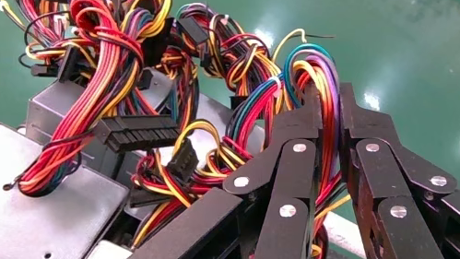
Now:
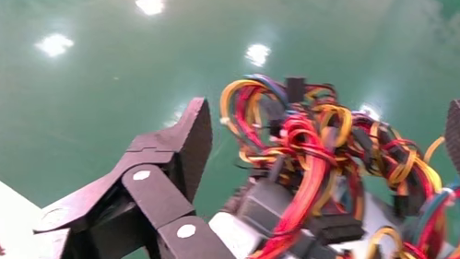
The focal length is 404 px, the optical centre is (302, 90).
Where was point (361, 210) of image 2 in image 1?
[190, 114]
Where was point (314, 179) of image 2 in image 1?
[106, 71]
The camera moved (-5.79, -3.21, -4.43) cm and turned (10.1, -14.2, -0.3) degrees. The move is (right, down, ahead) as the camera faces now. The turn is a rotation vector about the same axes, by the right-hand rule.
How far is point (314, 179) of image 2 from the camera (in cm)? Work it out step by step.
Same point in image 1: (106, 71)
Lens distortion: small
Corrected for the turn = (106, 71) rotated by (-10.1, 14.2, 0.3) degrees = (218, 141)
Parallax in x = 218 - 314 = -96 px
Pixels from centre = 218 - 302 = -84 px
Depth = (focal length * move right - pixels from centre * move ahead) / parallax = (404 * (-5.79) - (-84) * (-4.43)) / (-96) = (-2339.16 - 372.12) / (-96) = -2711.28 / (-96) = 28.2 cm
